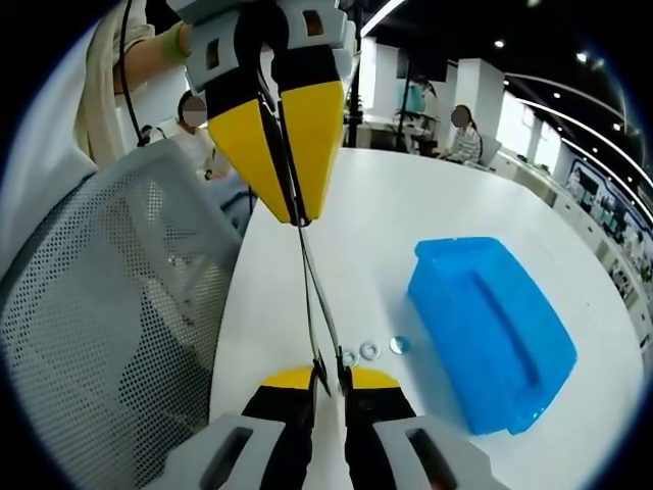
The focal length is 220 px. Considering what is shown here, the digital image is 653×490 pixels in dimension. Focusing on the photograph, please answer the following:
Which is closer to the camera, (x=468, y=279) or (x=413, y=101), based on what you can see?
(x=468, y=279)

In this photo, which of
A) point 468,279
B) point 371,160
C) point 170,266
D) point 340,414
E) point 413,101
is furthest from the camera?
point 413,101

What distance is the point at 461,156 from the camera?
1571mm

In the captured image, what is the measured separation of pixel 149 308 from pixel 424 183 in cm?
52.3

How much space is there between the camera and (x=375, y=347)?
6.10 inches

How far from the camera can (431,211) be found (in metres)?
0.33

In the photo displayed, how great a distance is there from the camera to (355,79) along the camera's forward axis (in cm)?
59.2

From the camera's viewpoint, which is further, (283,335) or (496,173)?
(496,173)

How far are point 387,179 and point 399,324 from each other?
0.35m

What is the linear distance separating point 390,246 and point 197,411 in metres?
0.27

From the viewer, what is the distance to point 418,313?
0.18 meters

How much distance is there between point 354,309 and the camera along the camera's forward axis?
0.599ft

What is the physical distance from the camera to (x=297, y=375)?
8.8cm

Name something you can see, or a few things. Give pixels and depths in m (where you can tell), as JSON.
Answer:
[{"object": "blue container", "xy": [439, 294], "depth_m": 0.147}, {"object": "tweezers", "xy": [322, 296]}]

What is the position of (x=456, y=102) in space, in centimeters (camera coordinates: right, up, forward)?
(230.6, 288.5, 258.4)

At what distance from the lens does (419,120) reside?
1.70 m

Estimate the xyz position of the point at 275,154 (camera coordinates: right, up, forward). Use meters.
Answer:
(-0.017, 0.035, 0.062)

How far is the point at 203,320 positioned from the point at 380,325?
0.17m
